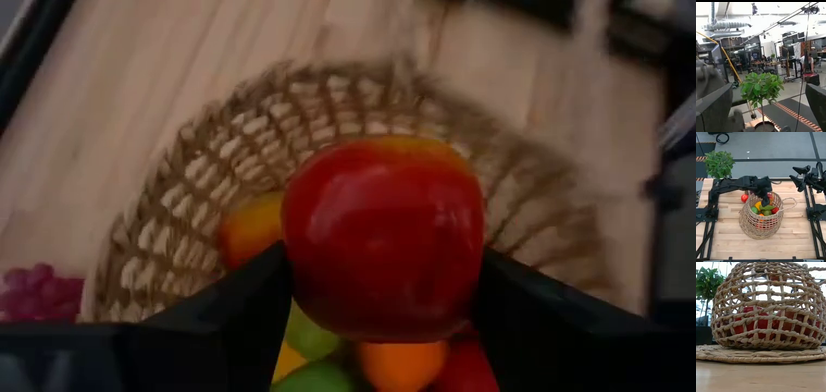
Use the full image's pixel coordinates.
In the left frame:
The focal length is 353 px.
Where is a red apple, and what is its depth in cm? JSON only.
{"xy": [380, 236], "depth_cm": 8.1}
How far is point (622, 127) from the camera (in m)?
0.469
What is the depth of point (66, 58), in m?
0.364
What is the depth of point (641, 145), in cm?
46.7
